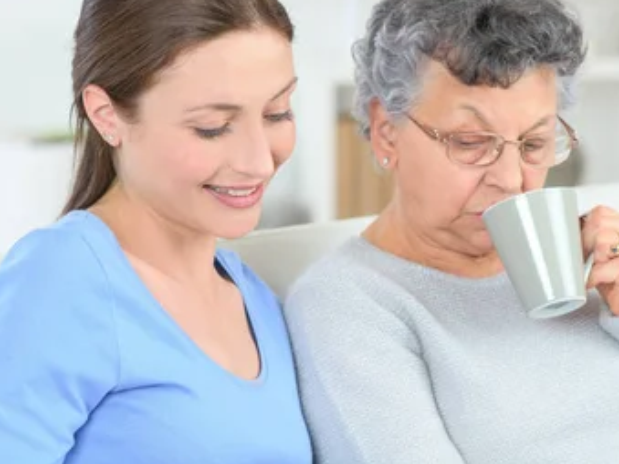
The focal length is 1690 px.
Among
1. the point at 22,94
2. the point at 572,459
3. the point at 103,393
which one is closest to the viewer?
the point at 103,393

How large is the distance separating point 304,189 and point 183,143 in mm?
4820

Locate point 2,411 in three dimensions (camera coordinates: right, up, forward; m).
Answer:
(-0.25, -0.15, 1.41)

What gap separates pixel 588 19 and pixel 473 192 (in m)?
5.03

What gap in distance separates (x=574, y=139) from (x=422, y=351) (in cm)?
31

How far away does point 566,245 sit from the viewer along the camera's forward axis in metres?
1.59

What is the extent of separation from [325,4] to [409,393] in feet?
16.7

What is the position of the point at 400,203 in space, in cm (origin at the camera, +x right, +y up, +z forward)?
(10, 3, 187)

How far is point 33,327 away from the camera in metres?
1.45

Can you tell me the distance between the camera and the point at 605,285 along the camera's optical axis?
6.00 feet

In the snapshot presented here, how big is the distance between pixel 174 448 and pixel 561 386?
1.62 ft

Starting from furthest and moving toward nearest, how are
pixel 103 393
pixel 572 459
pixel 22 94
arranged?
pixel 22 94 > pixel 572 459 > pixel 103 393

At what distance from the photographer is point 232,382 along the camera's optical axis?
1.58m

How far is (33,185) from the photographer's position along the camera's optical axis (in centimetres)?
554

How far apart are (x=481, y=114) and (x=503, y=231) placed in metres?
0.23

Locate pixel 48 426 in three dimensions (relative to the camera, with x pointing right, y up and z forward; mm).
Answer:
(-220, -164, 1433)

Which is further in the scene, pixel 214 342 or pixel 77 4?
pixel 77 4

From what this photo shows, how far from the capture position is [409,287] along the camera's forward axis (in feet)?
5.98

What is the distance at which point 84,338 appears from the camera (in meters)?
1.47

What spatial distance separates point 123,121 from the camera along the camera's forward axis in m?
1.56

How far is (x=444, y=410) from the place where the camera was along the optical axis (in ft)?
5.78

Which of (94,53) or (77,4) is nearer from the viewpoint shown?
(94,53)

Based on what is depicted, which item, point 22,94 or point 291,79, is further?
point 22,94
